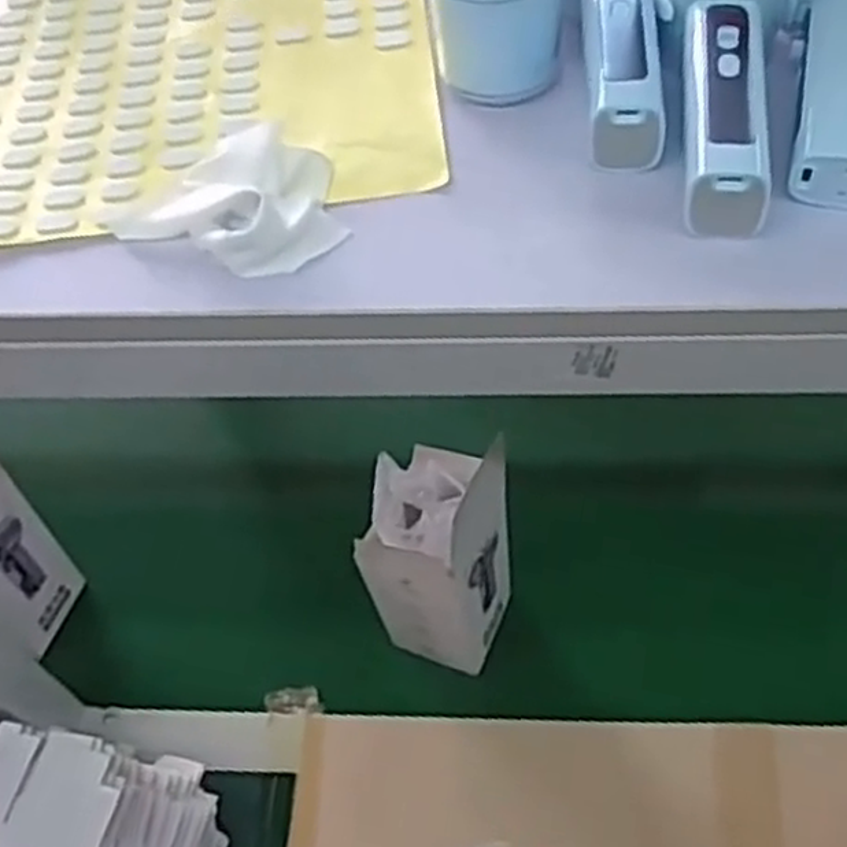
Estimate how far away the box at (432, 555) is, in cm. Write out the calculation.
Edge pixels: (432, 446), (441, 665)
Real span ~ 15.4 cm
Span in the image = sqrt((441 - 432)**2 + (665 - 446)**2) = 219 px
Focal length ~ 1010 px
Distance from the camera = focal length * real span / span in the image = 1010 * 15.4 / 219 = 71.0 cm
